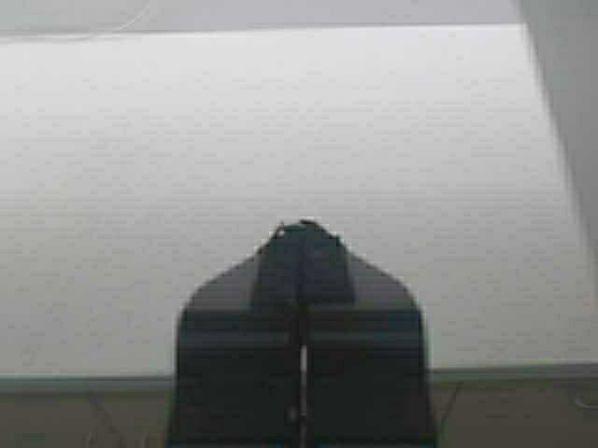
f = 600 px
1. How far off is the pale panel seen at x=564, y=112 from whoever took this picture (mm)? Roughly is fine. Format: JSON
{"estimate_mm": 773}
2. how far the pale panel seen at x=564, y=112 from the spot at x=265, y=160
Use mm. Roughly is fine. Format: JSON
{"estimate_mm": 390}
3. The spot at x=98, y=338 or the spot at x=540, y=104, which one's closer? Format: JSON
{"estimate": "spot at x=98, y=338"}
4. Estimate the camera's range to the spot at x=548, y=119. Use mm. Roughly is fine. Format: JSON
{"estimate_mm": 766}
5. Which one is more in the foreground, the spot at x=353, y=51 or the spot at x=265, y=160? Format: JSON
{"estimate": "spot at x=265, y=160"}
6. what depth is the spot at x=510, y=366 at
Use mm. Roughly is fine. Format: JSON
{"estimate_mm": 560}
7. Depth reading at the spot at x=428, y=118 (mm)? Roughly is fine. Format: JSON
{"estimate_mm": 771}
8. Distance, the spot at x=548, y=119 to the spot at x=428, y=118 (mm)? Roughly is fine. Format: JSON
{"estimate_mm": 154}
